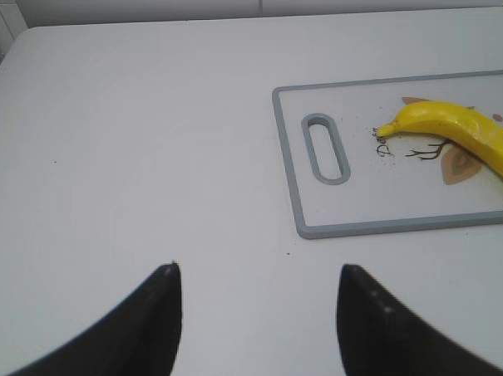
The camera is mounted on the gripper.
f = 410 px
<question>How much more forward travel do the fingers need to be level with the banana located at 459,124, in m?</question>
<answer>0.331 m</answer>
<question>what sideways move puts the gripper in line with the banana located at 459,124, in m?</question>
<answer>right by 0.216 m</answer>
